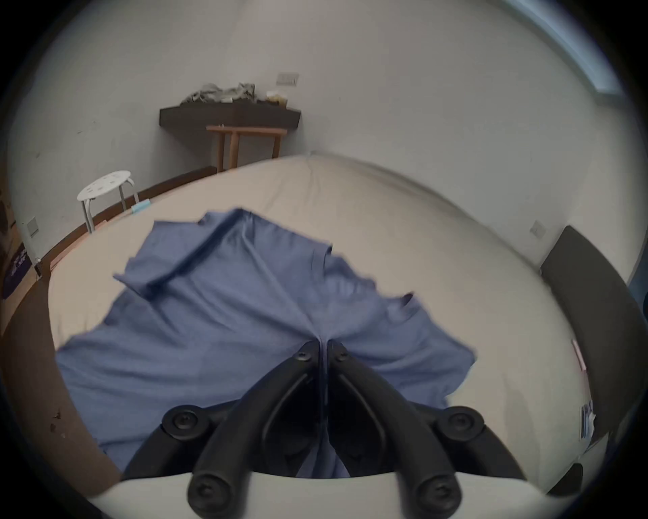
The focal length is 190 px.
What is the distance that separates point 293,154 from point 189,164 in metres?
1.054

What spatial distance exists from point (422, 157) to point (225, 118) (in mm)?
1187

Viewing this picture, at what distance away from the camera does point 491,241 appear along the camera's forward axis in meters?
0.953

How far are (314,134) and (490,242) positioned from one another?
1.408 meters

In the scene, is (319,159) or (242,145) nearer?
(319,159)

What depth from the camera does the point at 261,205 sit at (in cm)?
43.4

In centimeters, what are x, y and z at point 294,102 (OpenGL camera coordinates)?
(-22.2, 116.3, -108.9)

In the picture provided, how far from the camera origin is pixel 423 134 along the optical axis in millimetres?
945

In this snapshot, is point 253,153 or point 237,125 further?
point 253,153

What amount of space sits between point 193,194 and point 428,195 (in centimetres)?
128.2

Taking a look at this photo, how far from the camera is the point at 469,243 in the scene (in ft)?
2.367

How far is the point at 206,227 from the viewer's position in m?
0.263

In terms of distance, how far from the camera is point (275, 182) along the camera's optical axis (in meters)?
0.567

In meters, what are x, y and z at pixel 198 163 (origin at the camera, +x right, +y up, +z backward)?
(-1.249, 0.964, -1.477)

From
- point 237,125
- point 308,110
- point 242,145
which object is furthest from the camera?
point 242,145

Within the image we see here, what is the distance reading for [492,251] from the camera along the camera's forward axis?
804 millimetres

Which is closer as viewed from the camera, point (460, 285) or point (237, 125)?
point (460, 285)

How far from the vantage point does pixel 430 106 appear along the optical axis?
0.819 meters

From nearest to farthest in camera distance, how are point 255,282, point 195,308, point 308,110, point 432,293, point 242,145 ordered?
1. point 195,308
2. point 255,282
3. point 432,293
4. point 308,110
5. point 242,145

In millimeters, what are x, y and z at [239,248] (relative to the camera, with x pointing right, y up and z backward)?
(-125, 17, -264)

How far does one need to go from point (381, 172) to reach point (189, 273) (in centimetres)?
128.4

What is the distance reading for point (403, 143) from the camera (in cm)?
102.2

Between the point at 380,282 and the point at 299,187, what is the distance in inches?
15.99
